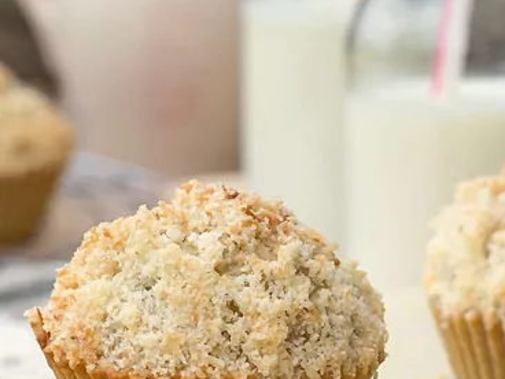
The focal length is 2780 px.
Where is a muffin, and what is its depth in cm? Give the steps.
Location: (212, 346)
Edges: (30, 322), (376, 368)
Apparent size = sqrt((376 - 30)^2 + (368 - 322)^2) = 349 px
True size: about 7.1 cm
Depth = focal length * true size / apparent size = 2780 * 7.1 / 349 = 56.6 cm
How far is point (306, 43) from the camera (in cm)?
88.9
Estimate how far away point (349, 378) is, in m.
0.566
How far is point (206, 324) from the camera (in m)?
0.558
